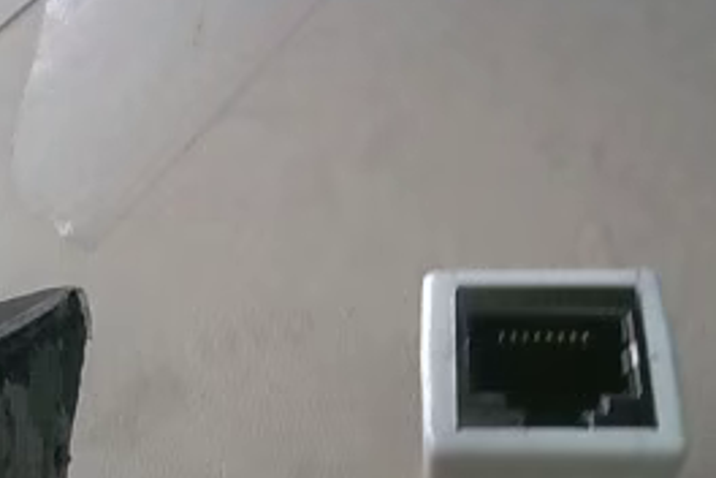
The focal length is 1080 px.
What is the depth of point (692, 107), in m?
0.15
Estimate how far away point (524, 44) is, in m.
0.16
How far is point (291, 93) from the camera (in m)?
0.15
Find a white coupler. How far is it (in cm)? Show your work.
Position in the image: (549, 435)
Edges: (424, 441), (684, 441)
Size in pixels = 684 - 424 = 260 px
True size ≈ 2.0 cm
Distance = focal length * true size / size in pixels = 1080 * 2.0 / 260 = 8.3 cm
